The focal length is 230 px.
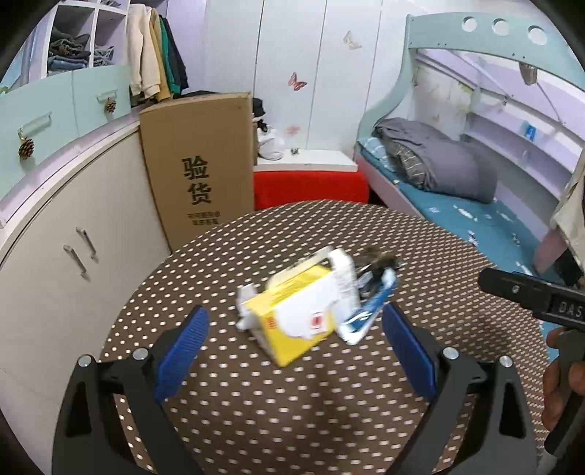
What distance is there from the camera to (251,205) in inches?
39.80

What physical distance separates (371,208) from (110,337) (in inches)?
15.84

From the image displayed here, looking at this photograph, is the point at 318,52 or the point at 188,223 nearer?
the point at 188,223

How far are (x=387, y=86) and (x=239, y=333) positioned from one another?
182.5 centimetres

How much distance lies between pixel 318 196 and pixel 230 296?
4.212 ft

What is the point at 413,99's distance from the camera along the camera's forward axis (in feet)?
4.388

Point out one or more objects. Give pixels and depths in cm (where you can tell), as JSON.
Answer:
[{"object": "bed", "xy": [457, 205], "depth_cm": 107.5}, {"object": "tall cardboard box", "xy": [197, 161], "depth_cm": 79.5}, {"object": "dark crumpled wrapper", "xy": [380, 261], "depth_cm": 23.9}, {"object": "white cabinet", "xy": [55, 256]}, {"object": "red-skirted bench", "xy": [311, 183], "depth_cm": 135.0}, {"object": "brown dotted round table", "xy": [293, 402], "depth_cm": 14.2}]

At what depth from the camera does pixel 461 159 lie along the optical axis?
106.4 cm

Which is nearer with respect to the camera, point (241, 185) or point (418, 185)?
point (241, 185)

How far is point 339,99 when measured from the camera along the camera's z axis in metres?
1.330

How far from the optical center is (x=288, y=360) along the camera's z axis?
165 mm

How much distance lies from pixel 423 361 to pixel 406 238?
0.274 m

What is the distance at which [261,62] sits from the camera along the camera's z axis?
3.556 feet

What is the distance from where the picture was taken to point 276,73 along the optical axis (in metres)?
1.154

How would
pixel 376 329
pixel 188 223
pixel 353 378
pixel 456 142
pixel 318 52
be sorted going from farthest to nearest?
pixel 456 142
pixel 318 52
pixel 188 223
pixel 376 329
pixel 353 378

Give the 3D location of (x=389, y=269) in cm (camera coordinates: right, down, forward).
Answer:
(10.8, 2.9, 23.9)

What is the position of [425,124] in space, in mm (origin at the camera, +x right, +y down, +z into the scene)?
(1064, -967, 1408)

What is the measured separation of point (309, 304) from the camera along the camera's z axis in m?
0.173
